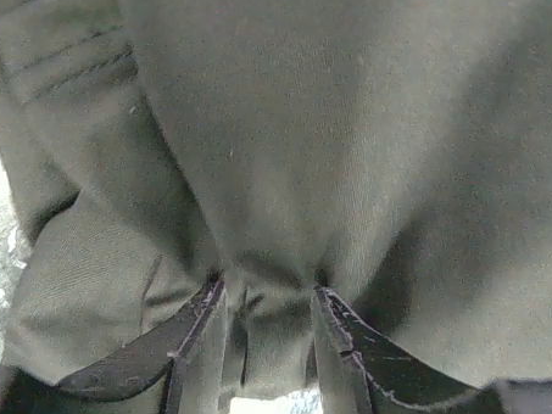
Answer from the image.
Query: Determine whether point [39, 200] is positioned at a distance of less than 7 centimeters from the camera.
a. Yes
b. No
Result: b
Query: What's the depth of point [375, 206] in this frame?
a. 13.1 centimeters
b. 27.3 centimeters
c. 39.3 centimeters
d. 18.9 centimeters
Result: a
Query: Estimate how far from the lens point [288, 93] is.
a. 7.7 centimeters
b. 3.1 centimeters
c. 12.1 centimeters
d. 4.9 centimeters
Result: c
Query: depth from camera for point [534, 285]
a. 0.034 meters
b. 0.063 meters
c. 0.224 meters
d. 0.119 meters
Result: d
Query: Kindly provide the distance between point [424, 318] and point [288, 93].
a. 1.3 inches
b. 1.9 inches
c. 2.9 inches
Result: c
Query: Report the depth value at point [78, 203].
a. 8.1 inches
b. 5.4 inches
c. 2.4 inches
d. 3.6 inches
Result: b
